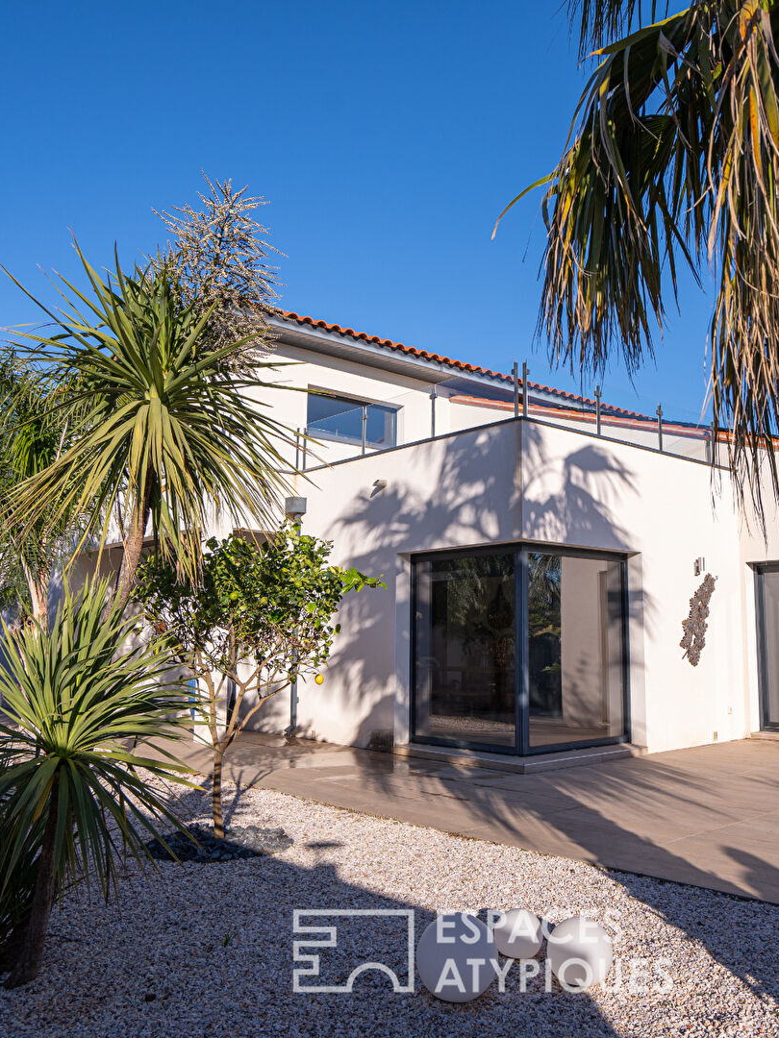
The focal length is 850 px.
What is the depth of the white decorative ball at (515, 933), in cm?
393.9
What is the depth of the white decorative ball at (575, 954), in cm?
381.2
